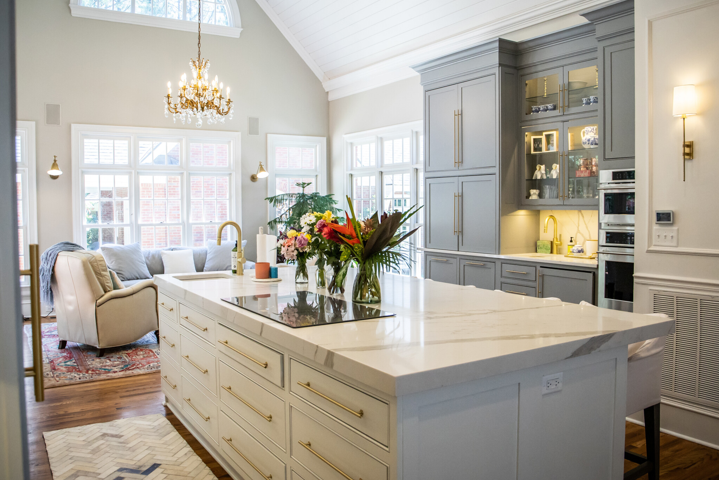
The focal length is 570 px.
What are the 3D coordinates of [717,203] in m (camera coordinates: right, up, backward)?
(2.00, 0.20, -3.15)

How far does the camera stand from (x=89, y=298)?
16.5 ft

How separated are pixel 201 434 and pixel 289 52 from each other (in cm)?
618

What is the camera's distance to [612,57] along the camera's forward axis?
4100 millimetres

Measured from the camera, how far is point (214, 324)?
281 cm

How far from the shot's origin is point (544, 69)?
488 centimetres

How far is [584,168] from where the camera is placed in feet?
15.0

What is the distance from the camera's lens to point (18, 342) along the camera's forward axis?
1.11 metres

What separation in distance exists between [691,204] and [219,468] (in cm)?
300

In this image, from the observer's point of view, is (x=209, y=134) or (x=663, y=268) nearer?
(x=663, y=268)

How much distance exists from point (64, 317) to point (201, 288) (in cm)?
290

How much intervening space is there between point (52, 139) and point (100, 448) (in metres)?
4.84

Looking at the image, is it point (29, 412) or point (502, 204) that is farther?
point (502, 204)

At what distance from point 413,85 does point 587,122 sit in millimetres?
2646

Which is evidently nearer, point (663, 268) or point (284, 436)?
point (284, 436)

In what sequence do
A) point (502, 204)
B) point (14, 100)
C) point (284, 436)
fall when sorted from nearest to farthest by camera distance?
point (14, 100), point (284, 436), point (502, 204)

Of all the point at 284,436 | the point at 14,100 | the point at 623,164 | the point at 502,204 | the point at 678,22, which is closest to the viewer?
the point at 14,100

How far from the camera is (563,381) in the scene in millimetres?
1901

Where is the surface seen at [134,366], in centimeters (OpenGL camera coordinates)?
(-192, -108, -484)

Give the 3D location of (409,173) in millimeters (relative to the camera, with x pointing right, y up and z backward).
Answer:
(606, 811, -6899)

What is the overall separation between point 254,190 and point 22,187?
2.82m

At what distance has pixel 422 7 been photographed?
19.4 ft

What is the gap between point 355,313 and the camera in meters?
2.30
